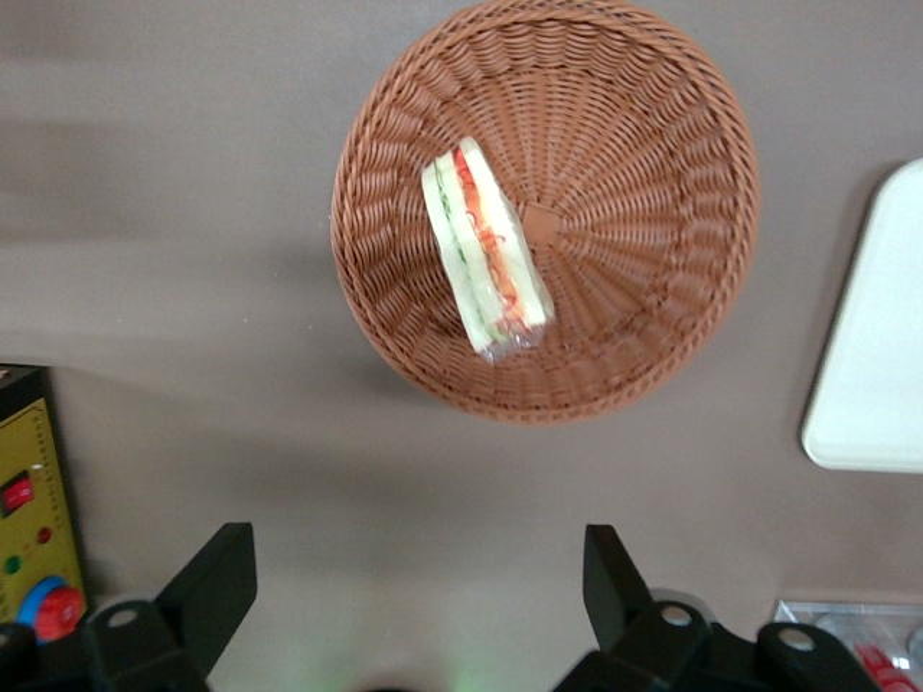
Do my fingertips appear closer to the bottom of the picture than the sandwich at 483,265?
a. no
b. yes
b. yes

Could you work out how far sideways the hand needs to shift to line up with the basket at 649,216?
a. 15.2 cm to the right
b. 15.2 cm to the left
a. 15.2 cm to the right

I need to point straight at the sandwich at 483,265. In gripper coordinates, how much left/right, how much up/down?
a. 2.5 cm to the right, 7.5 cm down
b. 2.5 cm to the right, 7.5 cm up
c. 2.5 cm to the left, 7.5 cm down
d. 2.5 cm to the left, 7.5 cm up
b. 2.5 cm to the right, 7.5 cm up

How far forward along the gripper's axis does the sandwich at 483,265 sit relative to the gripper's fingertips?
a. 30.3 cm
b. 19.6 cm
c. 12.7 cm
b. 19.6 cm

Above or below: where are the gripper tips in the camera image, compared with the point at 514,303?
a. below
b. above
a. below

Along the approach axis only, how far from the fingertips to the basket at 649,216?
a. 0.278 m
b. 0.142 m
a. 0.278 m

